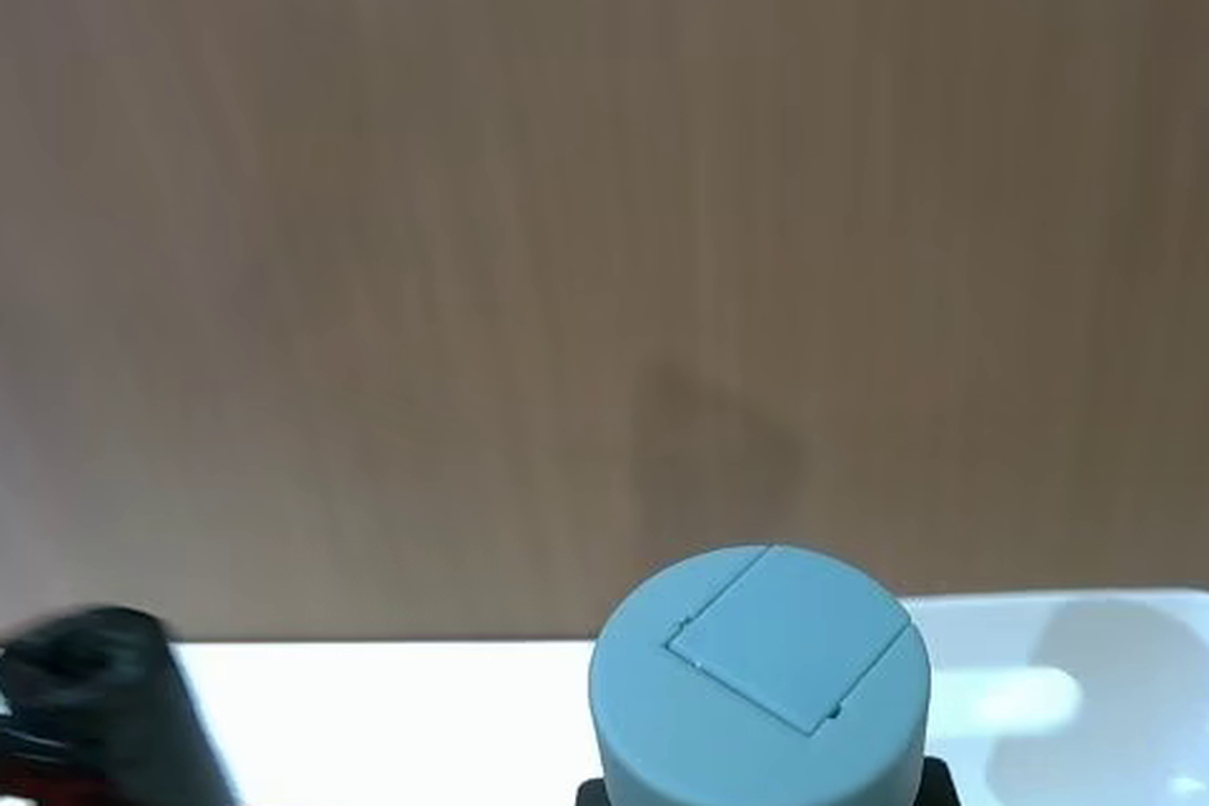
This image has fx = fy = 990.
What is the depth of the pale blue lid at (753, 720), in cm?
12.9
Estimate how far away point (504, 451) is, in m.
0.44
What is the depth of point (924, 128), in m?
0.36
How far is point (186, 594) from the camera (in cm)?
49.2
